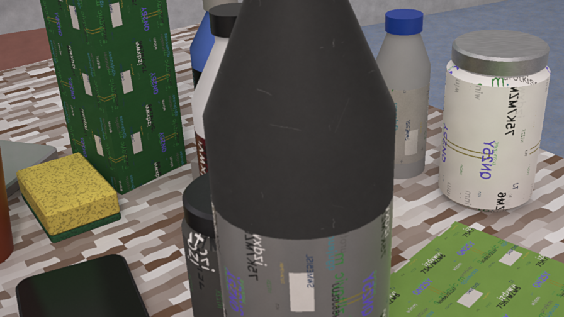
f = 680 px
If you measured from the camera, would pixel 60,26 or pixel 281,275 be closer?
Answer: pixel 281,275
closer one? the bottle at 406,87 / pixel 346,252
Answer: pixel 346,252
distance camera the sponge at 68,197
Report lengths in cm.
Answer: 53.0
